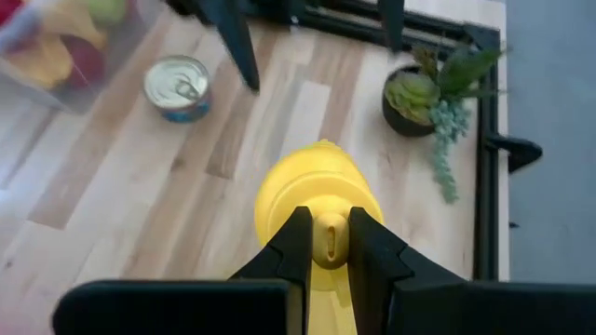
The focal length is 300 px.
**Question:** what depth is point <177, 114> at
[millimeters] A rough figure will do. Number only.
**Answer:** 403

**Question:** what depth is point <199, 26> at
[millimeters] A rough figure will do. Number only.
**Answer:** 494

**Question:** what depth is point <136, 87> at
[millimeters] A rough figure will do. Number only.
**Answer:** 442

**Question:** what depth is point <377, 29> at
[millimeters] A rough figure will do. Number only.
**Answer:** 495

